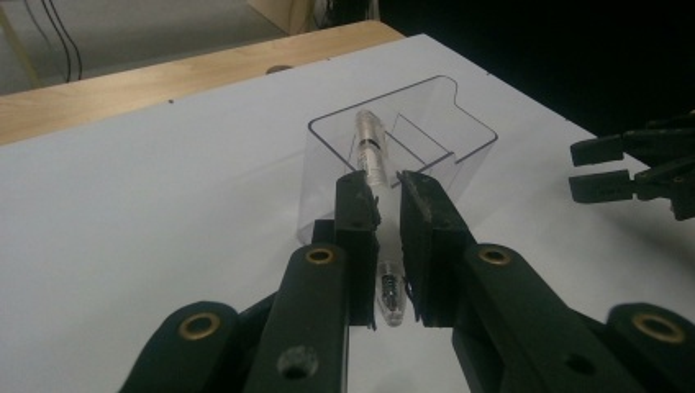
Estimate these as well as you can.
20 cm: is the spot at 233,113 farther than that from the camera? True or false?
True
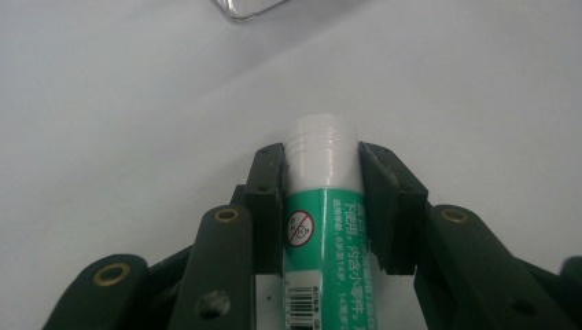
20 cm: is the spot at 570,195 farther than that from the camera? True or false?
False
